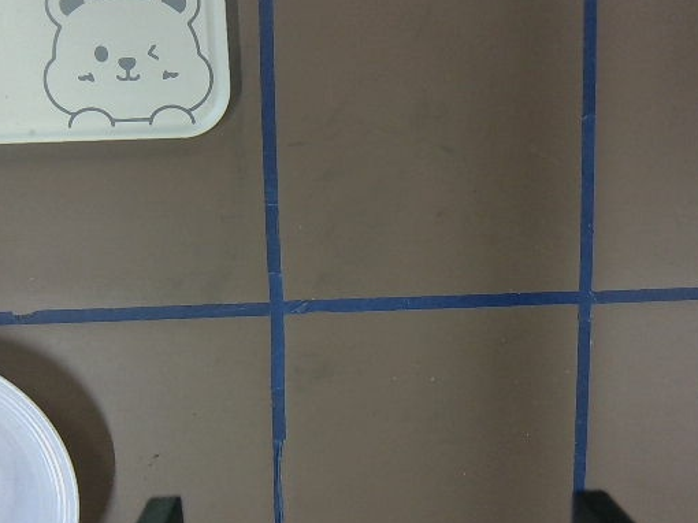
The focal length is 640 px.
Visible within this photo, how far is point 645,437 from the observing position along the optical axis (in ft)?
1.698

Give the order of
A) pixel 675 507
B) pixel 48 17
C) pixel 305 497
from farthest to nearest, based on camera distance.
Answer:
pixel 675 507 → pixel 305 497 → pixel 48 17

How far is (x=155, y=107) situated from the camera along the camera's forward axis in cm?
45.0

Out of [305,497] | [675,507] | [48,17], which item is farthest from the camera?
[675,507]

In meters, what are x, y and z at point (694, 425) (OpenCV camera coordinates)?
(0.280, 0.133, 0.521)

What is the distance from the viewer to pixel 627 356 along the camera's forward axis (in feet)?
1.670

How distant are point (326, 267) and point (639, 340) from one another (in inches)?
10.03

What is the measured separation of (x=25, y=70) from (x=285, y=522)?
38.4 centimetres

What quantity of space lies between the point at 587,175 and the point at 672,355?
0.160 meters

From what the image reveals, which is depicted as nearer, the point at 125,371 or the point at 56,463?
the point at 56,463

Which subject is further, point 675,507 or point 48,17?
point 675,507

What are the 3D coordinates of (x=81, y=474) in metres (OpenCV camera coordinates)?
(-0.203, 0.161, 0.471)

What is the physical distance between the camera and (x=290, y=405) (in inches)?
19.03

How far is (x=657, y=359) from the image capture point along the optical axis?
512mm

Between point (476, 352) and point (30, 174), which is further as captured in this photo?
point (476, 352)

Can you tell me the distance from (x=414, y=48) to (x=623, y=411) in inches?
12.86

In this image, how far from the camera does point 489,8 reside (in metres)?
0.471

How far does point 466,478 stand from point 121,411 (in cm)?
27.3

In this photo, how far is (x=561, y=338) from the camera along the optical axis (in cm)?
50.2

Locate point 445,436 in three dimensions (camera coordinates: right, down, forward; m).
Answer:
(0.076, 0.137, 0.499)

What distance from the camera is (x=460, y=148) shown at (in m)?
0.478

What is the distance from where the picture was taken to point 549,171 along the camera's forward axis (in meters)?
0.487

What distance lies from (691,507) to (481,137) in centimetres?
35.1
